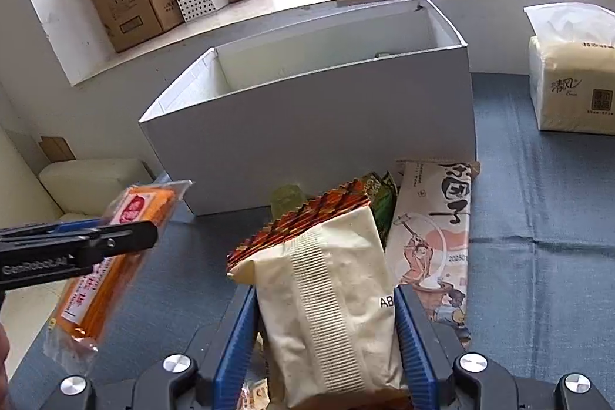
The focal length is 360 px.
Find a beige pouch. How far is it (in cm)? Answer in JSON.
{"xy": [323, 284], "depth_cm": 11.3}
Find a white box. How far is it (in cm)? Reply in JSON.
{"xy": [313, 104], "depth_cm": 27.3}
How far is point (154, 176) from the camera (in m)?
0.91
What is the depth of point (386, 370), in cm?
9.5
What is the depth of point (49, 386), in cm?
24.0
